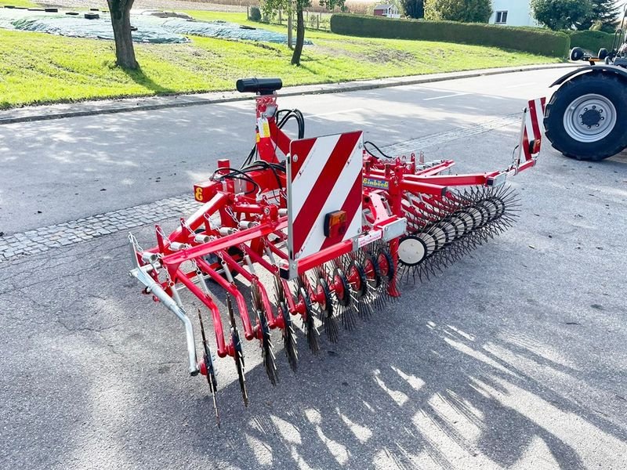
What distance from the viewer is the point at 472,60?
87.6 ft

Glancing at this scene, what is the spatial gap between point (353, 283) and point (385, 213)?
1.82 ft

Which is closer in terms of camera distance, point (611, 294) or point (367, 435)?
point (367, 435)

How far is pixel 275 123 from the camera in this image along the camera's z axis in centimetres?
412

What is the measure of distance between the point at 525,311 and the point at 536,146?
1.55 metres

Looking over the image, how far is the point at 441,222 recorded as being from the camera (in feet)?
12.8

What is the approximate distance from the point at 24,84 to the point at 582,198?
1201 centimetres

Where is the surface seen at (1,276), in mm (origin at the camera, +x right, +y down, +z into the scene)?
(-2414, 319, 3961)

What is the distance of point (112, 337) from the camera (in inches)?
129

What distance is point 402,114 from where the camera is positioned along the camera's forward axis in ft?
37.9

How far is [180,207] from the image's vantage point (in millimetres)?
5496

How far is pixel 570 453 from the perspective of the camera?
2.44 m

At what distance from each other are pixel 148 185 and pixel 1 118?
508 centimetres

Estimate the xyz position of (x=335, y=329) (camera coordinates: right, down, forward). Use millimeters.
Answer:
(132, 580, 3139)

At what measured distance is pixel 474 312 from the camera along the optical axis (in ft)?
11.9

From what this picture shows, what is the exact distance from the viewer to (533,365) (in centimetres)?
307

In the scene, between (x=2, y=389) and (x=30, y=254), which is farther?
(x=30, y=254)

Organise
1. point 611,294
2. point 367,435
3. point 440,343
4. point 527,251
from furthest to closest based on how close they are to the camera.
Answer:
point 527,251
point 611,294
point 440,343
point 367,435

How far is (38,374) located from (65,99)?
32.3ft

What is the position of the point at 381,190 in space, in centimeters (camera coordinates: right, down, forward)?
(49, -32, 372)

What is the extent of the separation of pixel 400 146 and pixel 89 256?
18.2ft

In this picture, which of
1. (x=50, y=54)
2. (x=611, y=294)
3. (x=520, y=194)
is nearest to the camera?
(x=611, y=294)

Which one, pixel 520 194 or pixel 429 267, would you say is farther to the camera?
pixel 520 194
